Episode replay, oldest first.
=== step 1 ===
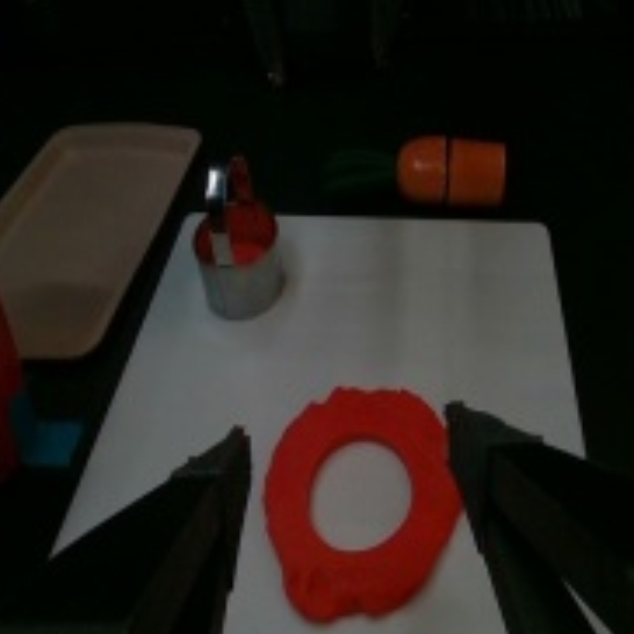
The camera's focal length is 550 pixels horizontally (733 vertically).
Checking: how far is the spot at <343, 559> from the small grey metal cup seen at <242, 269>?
5.9 inches or so.

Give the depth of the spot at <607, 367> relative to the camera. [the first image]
Close to 12.2 inches.

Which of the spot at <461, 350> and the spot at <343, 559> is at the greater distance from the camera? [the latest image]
That's the spot at <461, 350>.

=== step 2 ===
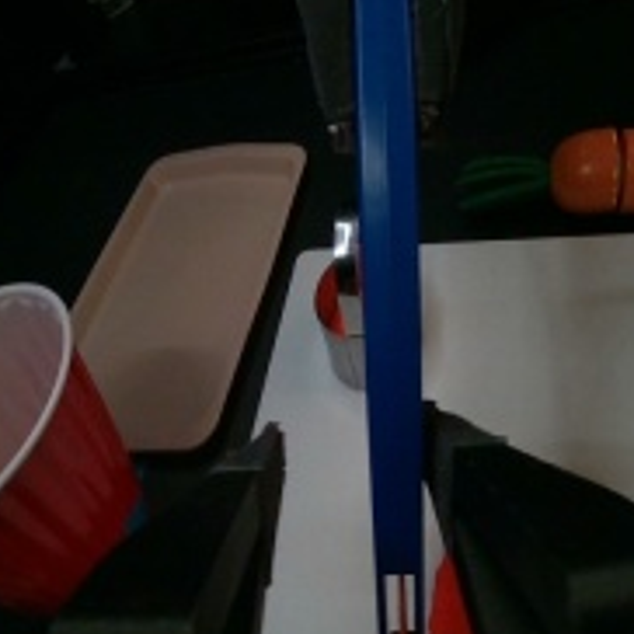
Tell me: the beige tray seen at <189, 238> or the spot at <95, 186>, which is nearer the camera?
The beige tray seen at <189, 238> is closer.

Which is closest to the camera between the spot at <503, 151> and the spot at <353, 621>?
That would be the spot at <353, 621>.

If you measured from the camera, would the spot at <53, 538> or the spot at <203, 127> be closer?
The spot at <53, 538> is nearer.

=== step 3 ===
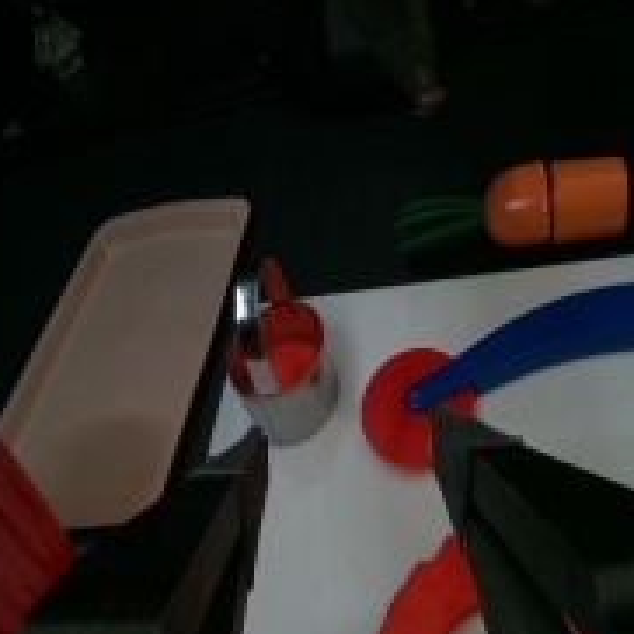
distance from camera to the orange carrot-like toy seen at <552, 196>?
Roughly 12.0 inches from the viewpoint.

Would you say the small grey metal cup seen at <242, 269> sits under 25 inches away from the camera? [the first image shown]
Yes

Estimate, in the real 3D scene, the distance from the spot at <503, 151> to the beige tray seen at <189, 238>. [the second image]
9.2 inches or so.

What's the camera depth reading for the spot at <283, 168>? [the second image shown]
Somewhere near 17.0 inches.

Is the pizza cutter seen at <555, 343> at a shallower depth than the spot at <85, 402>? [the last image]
Yes

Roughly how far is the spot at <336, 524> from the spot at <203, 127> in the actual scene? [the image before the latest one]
~13.2 inches

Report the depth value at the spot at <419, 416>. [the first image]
I'd estimate 11.7 inches.

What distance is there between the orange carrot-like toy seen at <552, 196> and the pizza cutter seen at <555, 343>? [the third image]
That's roughly 2.7 inches.

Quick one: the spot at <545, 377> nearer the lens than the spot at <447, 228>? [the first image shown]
Yes

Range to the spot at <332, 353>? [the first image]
Estimated at 13.3 inches.

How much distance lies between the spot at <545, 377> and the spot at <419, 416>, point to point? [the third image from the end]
3.0 inches

